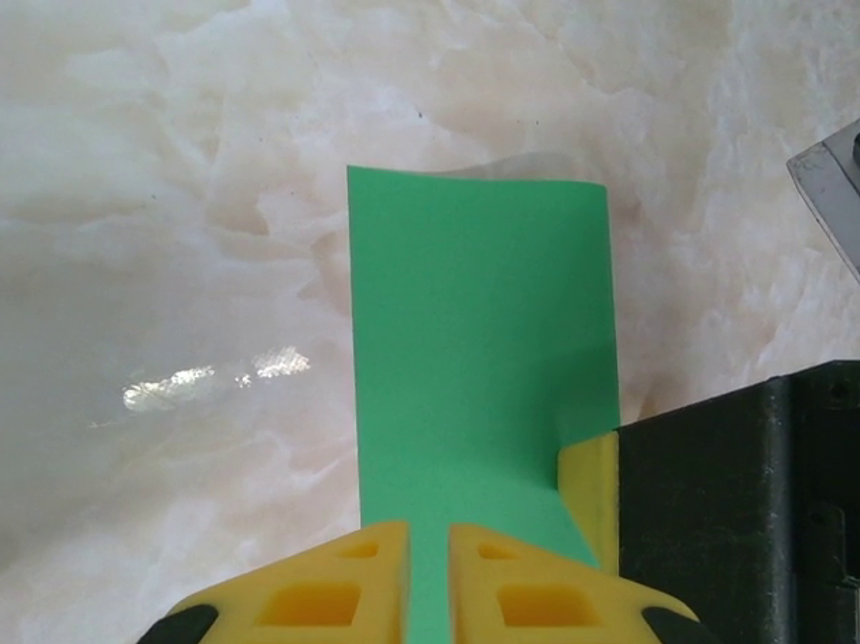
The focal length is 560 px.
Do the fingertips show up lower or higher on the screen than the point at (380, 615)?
Higher.
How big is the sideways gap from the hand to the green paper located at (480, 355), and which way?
0.6 inches right.
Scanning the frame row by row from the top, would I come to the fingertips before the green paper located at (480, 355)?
No.
